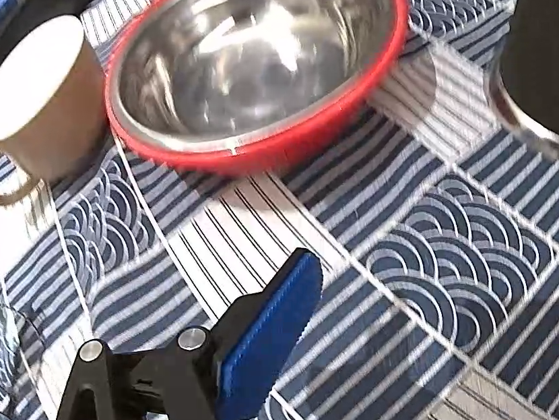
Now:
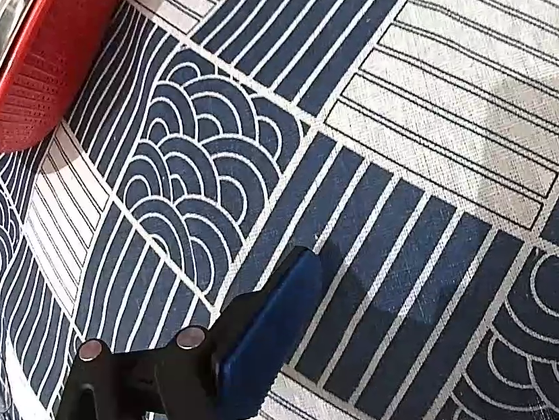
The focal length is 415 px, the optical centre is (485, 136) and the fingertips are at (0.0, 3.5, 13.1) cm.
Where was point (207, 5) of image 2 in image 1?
[463, 143]
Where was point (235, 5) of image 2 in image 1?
[489, 152]
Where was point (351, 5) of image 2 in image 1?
out of view
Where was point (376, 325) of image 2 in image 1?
out of view
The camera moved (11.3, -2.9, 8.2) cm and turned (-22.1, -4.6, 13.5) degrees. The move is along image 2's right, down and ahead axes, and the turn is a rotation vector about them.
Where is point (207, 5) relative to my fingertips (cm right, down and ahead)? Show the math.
In image 1: (463, 143)
Lens distortion: too large to triangulate
Depth by eye ≈ 13.9 cm
Right of the camera ≈ -11.6 cm
Down from the camera ≈ -5.5 cm
Offset = (right, down, depth) - fingertips = (-11.6, -5.5, 13.9) - (0.0, 3.5, 13.1) = (-11.6, -9.0, 0.8) cm
Between the fingers? no
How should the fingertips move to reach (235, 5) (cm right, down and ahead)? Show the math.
In image 1: (489, 152)
Lens distortion: too large to triangulate
Depth by eye ≈ 13.8 cm
Right of the camera ≈ -10.0 cm
Down from the camera ≈ -5.2 cm
Offset = (right, down, depth) - fingertips = (-10.0, -5.2, 13.8) - (0.0, 3.5, 13.1) = (-10.0, -8.7, 0.7) cm
Between the fingers? no
